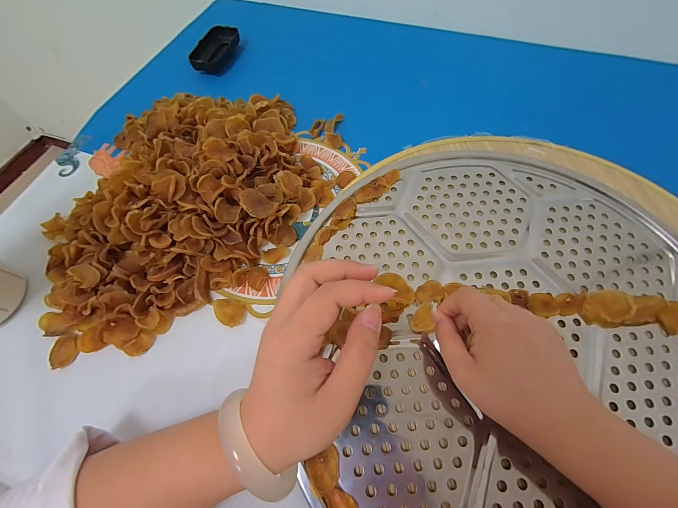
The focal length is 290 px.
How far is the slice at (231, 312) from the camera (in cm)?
30.9
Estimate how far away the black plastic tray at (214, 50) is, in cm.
51.1
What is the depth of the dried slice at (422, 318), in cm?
28.7
